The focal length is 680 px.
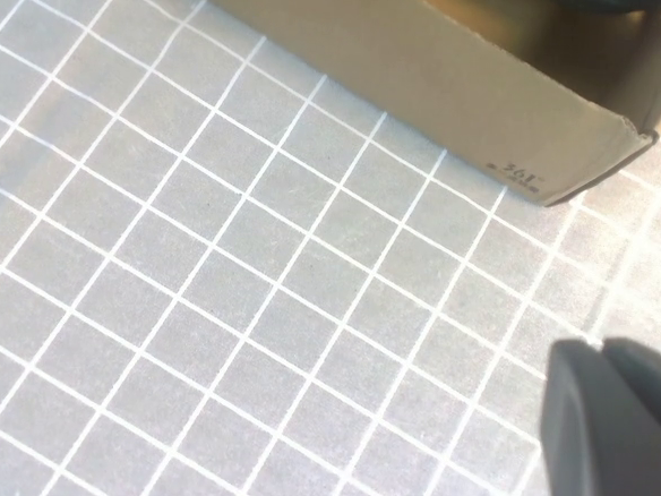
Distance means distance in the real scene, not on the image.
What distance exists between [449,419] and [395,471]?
0.152 feet

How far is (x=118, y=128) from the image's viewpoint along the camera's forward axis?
0.44 m

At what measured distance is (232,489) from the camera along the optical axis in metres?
0.40

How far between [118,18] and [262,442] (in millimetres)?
290

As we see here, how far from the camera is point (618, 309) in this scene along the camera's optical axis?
45.3 centimetres

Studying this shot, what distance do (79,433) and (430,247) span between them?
24.2 cm

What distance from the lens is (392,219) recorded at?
1.472ft

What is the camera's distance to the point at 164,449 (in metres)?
0.40

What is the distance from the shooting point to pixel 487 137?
0.42m

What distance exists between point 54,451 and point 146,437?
0.166 ft

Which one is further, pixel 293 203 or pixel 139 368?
pixel 293 203

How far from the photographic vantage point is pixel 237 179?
0.44 m

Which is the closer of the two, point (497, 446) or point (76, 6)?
point (497, 446)

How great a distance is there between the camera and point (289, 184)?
446 millimetres

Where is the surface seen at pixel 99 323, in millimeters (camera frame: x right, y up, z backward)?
(-138, -45, -409)

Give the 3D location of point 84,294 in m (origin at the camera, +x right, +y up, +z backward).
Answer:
(-0.148, -0.028, -0.412)

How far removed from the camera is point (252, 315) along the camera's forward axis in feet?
1.38

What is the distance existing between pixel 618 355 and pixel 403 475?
0.33m

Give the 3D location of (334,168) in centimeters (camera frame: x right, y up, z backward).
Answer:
(0.3, 5.3, -45.2)

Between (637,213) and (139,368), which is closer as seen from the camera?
(139,368)

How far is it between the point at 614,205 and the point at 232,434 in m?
0.30
